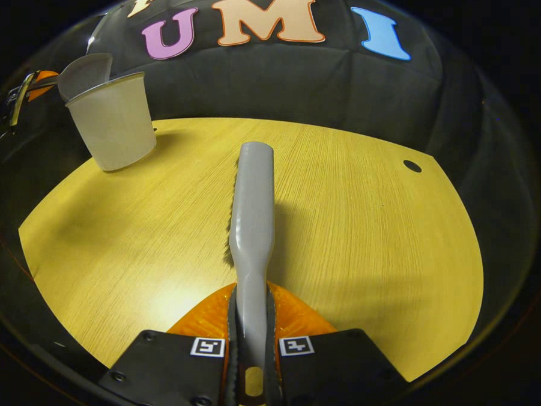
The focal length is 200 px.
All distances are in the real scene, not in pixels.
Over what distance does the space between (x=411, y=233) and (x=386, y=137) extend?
16.90 inches

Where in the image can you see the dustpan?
(86,73)

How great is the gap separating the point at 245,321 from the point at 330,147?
0.400m

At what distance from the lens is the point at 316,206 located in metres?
0.252

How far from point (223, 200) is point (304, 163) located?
0.165 metres

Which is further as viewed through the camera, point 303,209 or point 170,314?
point 303,209

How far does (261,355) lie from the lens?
2.99 inches

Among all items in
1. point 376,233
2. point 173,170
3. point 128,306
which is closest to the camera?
point 128,306

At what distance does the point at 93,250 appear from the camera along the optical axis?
0.182 metres

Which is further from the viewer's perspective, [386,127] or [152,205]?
[386,127]

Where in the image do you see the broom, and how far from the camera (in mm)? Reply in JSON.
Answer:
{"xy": [251, 216], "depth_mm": 133}

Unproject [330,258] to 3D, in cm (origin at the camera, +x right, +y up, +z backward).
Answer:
(6.4, -6.3, -19.3)

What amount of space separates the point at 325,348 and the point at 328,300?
0.108 metres

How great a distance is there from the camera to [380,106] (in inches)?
17.40

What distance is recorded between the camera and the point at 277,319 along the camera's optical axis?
0.291 ft

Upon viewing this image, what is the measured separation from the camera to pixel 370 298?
156 millimetres

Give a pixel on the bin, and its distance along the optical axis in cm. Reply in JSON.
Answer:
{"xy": [116, 123], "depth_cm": 26.0}

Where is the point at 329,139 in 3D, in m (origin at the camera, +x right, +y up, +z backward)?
(0.143, 0.175, -0.439)

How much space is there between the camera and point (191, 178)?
0.971 feet

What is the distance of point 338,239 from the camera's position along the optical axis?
0.212 metres

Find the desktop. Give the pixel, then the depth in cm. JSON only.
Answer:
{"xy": [359, 240], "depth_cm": 21.2}
